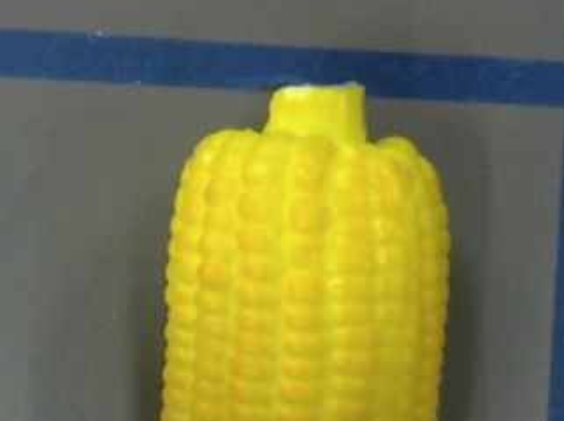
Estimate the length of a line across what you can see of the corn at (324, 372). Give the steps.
Real span ≈ 4.8 cm
Edges: (166, 365), (438, 378)
Apparent span = √((438 - 166)² + (378 - 365)²) = 272 px
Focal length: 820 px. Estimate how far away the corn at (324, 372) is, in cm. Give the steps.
Depth = focal length × real span / apparent span = 820 × 4.8 / 272 = 14.5 cm
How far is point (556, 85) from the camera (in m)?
0.176
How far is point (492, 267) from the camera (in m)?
0.178
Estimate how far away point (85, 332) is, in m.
0.171
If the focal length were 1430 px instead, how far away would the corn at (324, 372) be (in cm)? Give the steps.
Depth = focal length × real span / apparent span = 1430 × 4.8 / 272 = 25.2 cm
